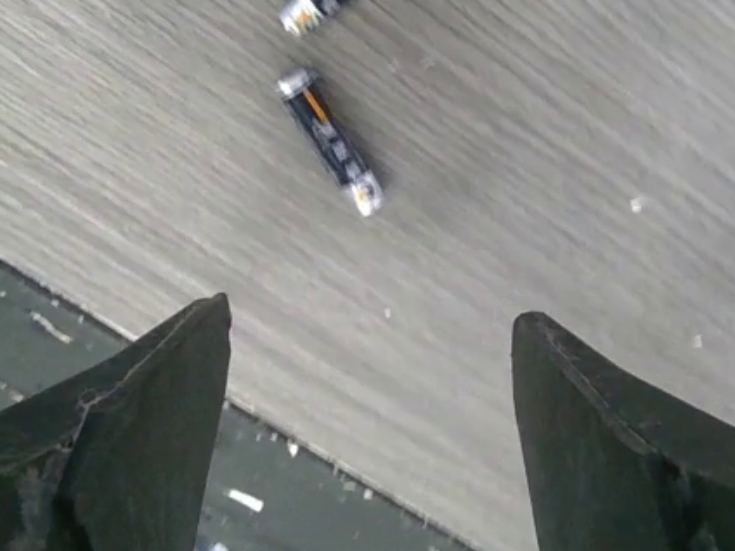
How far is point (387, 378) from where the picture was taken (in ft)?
0.783

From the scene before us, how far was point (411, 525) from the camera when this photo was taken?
0.265m

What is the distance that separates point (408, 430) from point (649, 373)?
0.078 m

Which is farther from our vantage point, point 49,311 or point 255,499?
point 255,499

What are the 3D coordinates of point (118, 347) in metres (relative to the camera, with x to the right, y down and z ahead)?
(-0.079, 0.023, 0.241)

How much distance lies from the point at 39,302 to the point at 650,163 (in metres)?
0.187

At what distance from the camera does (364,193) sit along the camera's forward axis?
0.201 m

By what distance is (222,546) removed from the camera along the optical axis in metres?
0.275

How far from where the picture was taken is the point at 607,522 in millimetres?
86

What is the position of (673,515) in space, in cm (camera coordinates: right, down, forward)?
(2.7, 2.1, 6.7)

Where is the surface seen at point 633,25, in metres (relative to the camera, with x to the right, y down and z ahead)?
(0.067, -0.063, 0.184)

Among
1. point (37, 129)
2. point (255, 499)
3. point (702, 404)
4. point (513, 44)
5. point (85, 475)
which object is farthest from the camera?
point (255, 499)

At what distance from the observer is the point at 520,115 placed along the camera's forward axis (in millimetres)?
197

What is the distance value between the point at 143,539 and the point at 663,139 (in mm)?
162

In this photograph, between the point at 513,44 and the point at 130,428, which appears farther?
the point at 513,44

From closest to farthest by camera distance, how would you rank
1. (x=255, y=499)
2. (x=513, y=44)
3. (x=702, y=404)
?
(x=513, y=44)
(x=702, y=404)
(x=255, y=499)

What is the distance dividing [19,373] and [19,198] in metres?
0.063

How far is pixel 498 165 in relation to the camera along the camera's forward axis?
0.203 m

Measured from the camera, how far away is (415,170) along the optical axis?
20.6 cm

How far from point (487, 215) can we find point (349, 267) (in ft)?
0.142

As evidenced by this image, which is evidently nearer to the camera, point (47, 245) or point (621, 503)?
point (621, 503)

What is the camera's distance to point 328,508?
0.867 feet

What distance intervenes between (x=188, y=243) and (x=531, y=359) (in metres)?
0.128
